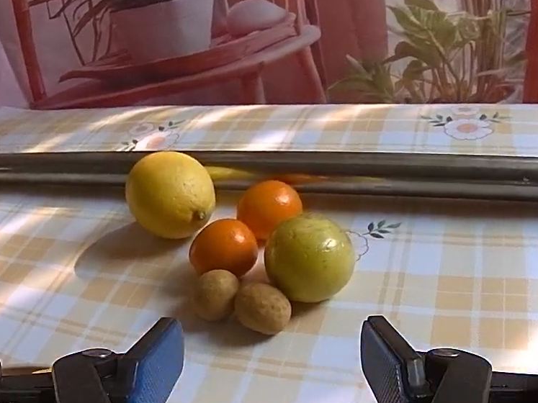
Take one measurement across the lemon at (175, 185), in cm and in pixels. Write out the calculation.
Actual size ~ 5.6 cm
Endpoints: (143, 228), (196, 160)
Size in the image = sqrt((196 - 143)**2 + (228 - 160)**2) = 86 px
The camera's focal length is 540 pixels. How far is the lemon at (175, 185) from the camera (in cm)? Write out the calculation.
Depth = focal length * actual size / size in the image = 540 * 5.6 / 86 = 35.2 cm
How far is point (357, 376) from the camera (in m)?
0.244
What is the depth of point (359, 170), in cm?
34.3
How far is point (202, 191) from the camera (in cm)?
33.3
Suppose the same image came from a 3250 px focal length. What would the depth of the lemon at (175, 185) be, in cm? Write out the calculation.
Depth = focal length * actual size / size in the image = 3250 * 5.6 / 86 = 211.6 cm
